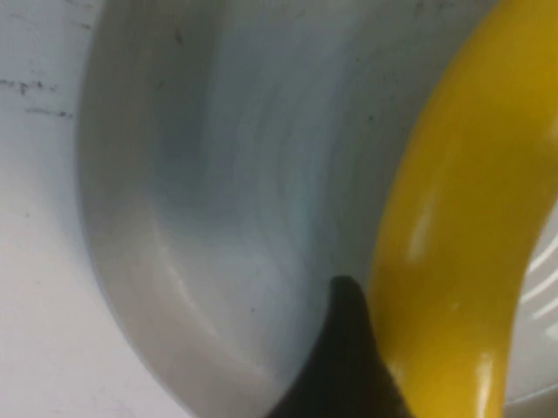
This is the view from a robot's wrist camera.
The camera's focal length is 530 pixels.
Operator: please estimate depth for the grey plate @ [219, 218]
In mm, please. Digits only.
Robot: 161
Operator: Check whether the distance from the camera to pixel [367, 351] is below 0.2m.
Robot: yep
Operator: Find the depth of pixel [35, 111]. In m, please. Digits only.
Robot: 0.152
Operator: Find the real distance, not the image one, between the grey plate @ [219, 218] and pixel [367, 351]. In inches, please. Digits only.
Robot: 3.4
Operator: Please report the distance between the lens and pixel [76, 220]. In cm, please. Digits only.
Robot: 16.2
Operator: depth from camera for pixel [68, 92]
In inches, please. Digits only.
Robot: 5.9
